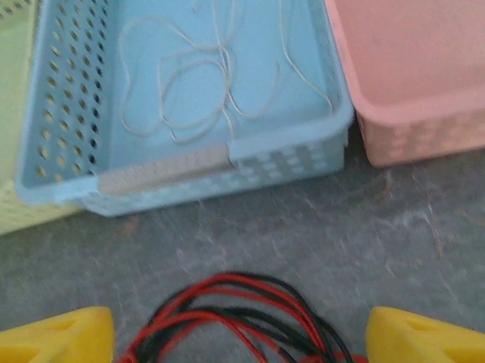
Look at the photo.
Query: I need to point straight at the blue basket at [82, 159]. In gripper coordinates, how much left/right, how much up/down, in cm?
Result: You'd move 12.4 cm to the left and 3.1 cm down.
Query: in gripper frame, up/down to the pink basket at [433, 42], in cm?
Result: About 5.4 cm up.
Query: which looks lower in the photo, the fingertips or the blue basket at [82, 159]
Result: In the photo, the fingertips appear lower than the blue basket at [82, 159].
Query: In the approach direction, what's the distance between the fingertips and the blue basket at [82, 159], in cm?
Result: Still 19.7 cm.
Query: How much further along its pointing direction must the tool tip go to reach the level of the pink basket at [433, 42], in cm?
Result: 20.4 cm or so.
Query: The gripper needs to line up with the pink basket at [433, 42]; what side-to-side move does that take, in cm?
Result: Looks like 13.7 cm to the right.
